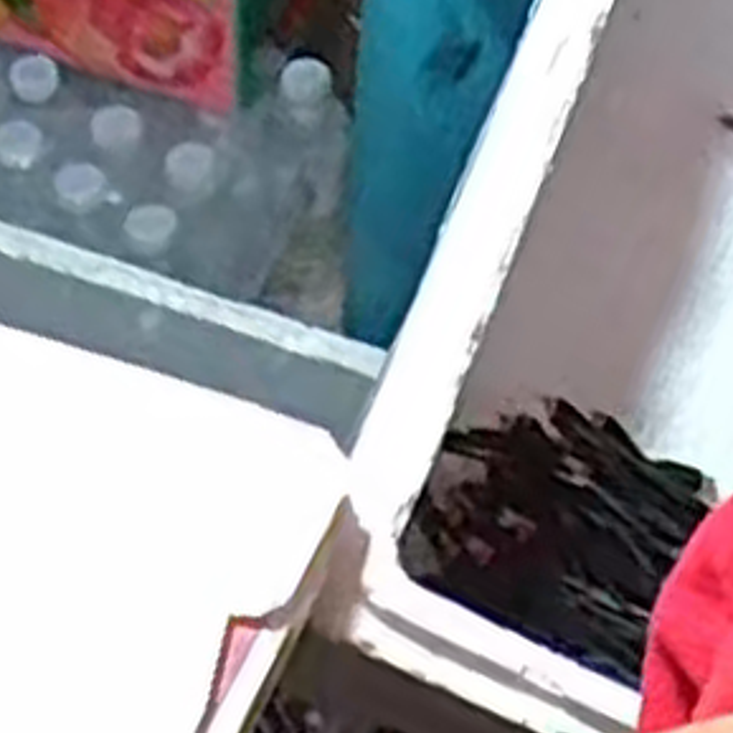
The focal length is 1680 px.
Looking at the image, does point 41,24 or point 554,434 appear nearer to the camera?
point 554,434

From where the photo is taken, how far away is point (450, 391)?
0.553 metres

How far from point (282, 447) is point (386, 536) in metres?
0.044

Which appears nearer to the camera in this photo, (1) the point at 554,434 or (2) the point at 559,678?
(2) the point at 559,678

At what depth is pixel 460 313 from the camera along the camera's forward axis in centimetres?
56.1

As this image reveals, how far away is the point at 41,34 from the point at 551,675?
687 millimetres

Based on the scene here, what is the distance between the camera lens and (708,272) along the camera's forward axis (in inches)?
33.22

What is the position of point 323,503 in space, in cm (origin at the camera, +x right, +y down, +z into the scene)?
(-1.3, 4.3, 54.1)

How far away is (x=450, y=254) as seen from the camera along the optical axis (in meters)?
0.586

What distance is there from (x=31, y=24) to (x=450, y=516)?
52.9 centimetres

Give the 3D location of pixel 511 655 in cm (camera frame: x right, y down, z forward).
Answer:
(4.5, 8.9, 53.2)

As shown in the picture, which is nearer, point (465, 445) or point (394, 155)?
point (465, 445)

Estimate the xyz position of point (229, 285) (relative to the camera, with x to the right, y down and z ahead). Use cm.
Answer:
(-9.0, -5.4, 111.3)

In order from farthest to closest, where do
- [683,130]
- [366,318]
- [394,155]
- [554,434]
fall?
[366,318] → [394,155] → [683,130] → [554,434]

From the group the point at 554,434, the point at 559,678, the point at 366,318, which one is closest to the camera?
the point at 559,678

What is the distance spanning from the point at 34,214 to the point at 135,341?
0.161 m

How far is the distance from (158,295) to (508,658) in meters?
0.484

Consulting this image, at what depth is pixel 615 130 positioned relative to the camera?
806 millimetres

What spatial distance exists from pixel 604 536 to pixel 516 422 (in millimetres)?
62

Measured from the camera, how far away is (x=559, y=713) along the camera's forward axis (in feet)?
1.749

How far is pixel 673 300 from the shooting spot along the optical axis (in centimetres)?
85.3

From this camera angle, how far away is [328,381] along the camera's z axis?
3.131ft

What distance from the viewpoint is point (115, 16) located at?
1047mm
